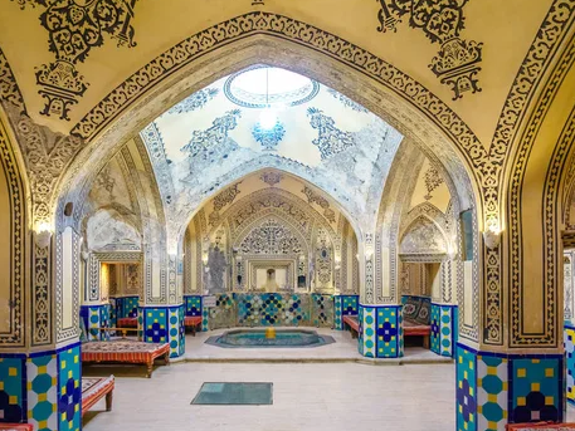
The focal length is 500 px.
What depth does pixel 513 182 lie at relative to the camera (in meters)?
4.49

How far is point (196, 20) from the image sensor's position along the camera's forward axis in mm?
4119

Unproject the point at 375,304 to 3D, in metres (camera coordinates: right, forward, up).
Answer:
(1.66, 9.46, -1.69)

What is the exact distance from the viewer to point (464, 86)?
4.36 meters

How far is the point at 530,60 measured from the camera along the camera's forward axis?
4.06 m

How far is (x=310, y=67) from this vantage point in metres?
4.73

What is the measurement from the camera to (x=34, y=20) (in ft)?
12.5

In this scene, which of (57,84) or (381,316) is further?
(381,316)

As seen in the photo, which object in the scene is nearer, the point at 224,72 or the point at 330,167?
the point at 224,72

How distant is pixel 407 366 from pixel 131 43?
7.30 meters

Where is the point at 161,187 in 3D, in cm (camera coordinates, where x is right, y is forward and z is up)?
(-225, 885, 49)

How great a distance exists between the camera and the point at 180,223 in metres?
9.48

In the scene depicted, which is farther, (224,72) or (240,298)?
(240,298)

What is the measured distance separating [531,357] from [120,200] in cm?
704

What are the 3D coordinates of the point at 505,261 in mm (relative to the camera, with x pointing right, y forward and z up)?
(1939, 4488, -416)

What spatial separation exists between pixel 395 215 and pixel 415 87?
4.93 m

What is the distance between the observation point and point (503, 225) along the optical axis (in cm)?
449

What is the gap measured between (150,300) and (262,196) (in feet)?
15.8

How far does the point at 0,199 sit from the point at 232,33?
252 cm

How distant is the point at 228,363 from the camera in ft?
29.9

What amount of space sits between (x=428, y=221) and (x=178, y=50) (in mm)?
6842

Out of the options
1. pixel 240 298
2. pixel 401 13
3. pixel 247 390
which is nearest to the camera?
pixel 401 13

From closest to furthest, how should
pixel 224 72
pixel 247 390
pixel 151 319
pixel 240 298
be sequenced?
pixel 224 72 < pixel 247 390 < pixel 151 319 < pixel 240 298
